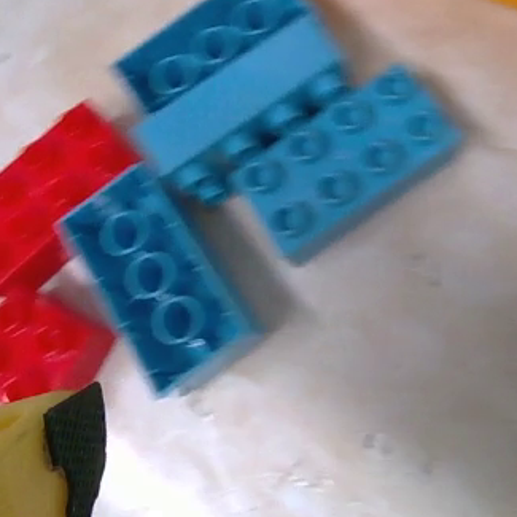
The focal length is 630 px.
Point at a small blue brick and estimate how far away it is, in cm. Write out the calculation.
Location: (384, 136)
Endpoints: (263, 220), (435, 100)
Apparent span = sqrt((435 - 263)^2 + (220 - 100)^2) = 210 px
Real span ≈ 6.2 cm
Depth = focal length * real span / apparent span = 630 * 6.2 / 210 = 18.6 cm
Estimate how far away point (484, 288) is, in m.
0.189
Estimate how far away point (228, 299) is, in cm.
17.6
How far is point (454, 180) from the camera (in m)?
0.200
